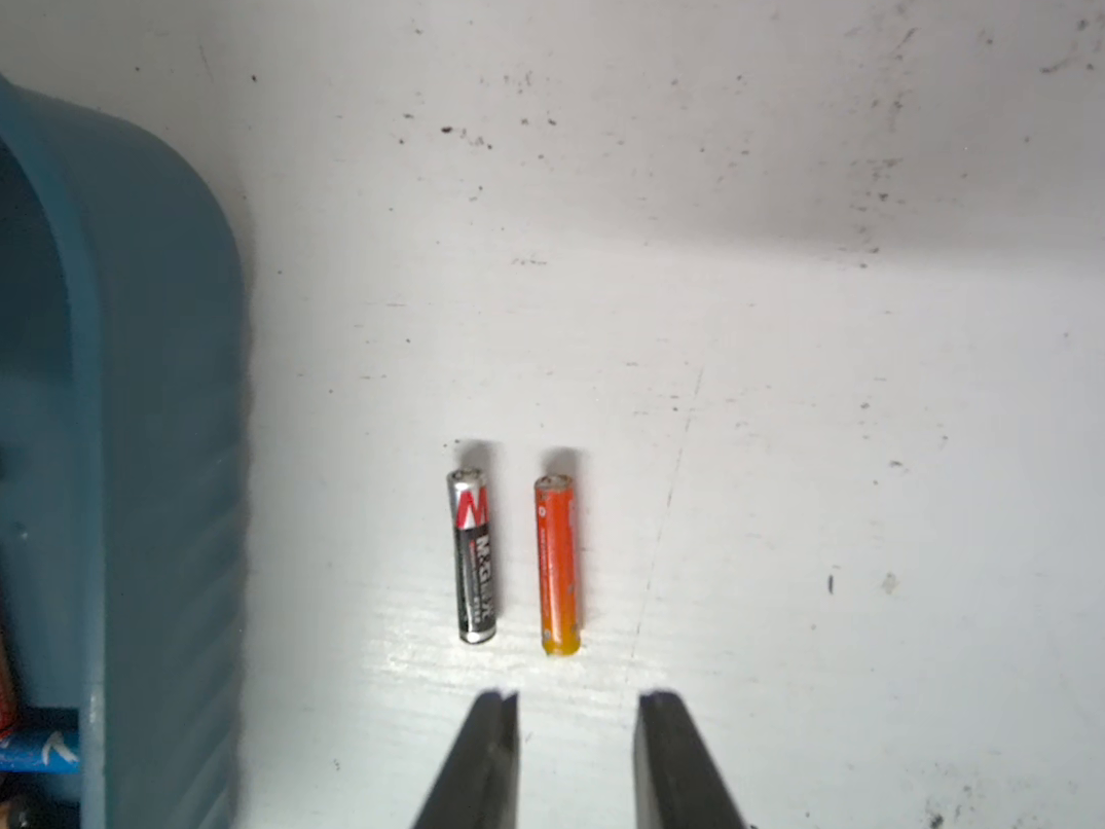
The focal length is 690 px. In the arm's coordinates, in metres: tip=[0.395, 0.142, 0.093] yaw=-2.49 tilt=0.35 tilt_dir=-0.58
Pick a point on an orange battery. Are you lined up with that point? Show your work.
Orange battery: pixel (553, 488)
Going straight down, the gripper lands at: (600, 502)
Gap right in the image ≈ -0.012 m
Gap up in the image ≈ 0.006 m
Image right, in the arm's axes = (cos(yaw), sin(yaw)) = (cos(-2.49), sin(-2.49)) = (-0.795, -0.606)
Image up, in the arm's axes = (-sin(yaw), cos(yaw)) = (0.606, -0.795)
Move = gap right × image right + gap up × image up = -0.012 × (-0.795, -0.606) + 0.006 × (0.606, -0.795) = (0.013, 0.003) m
Goal = tip + move = (0.395, 0.142) + (0.013, 0.003) = (0.408, 0.145) m
Length of the move = √(0.013² + 0.003²) = 0.013 m
Lined up (within 0.02 m)? 0.013 < 0.02, so yes
